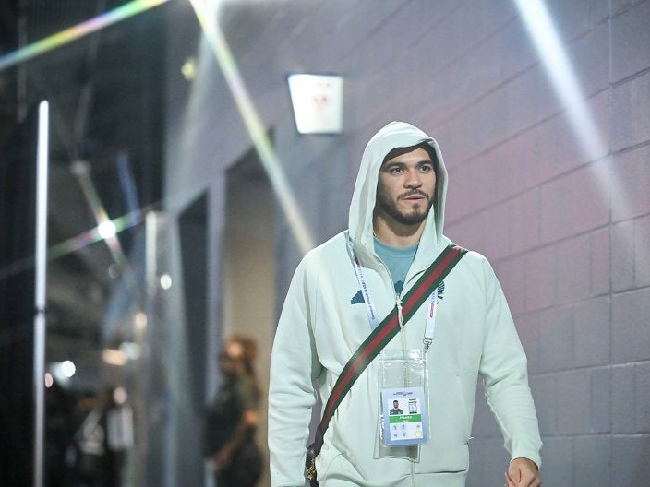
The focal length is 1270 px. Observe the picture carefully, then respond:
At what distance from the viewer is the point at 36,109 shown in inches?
210

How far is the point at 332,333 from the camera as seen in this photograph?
2724 mm

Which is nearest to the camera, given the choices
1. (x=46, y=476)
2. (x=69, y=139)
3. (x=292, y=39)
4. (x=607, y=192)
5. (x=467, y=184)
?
(x=607, y=192)

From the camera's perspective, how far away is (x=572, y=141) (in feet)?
12.0

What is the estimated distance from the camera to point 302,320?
280cm

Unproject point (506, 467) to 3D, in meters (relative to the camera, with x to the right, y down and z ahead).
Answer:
(0.58, 0.71, 4.05)

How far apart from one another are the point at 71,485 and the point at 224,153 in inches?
282

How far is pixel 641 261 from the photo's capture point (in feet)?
10.8

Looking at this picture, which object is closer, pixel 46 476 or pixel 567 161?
pixel 567 161

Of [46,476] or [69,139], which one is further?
[69,139]

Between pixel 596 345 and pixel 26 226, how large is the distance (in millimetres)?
2859

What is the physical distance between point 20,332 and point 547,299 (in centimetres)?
279

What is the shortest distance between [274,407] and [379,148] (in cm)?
61

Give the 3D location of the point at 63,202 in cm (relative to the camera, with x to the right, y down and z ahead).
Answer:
(-351, -55, 1712)

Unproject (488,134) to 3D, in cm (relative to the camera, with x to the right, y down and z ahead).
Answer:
(54, -36, 419)

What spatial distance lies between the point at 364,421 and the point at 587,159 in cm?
129

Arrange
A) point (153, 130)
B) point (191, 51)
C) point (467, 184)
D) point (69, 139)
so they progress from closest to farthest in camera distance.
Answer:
point (467, 184), point (191, 51), point (153, 130), point (69, 139)

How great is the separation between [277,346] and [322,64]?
11.1 ft

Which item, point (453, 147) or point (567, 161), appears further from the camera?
point (453, 147)

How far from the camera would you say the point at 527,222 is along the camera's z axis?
3.93 metres

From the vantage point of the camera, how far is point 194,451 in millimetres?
9825

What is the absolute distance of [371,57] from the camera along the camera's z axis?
529 centimetres

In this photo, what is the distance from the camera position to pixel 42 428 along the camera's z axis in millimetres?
5199
